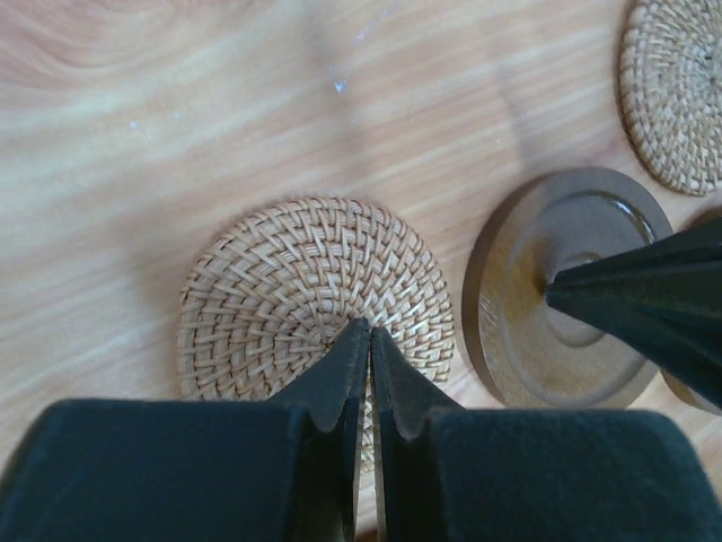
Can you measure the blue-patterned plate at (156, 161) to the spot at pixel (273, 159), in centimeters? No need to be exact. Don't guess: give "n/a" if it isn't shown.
n/a
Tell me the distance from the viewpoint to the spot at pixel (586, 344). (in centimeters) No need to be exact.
About 19cm.
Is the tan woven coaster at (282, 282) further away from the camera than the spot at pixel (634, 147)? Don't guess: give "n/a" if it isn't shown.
no
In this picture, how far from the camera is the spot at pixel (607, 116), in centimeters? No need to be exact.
Estimated at 19cm.
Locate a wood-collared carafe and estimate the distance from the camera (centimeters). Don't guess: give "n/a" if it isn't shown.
n/a
